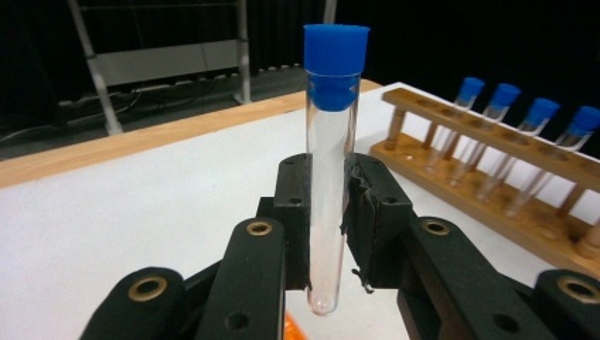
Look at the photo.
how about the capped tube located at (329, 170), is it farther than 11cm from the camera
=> No
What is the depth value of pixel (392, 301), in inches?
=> 9.1
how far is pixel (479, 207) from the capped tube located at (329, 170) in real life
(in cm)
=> 28.5
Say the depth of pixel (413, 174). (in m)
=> 0.350
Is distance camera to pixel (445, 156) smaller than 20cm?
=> No
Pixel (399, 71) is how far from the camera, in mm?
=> 1253
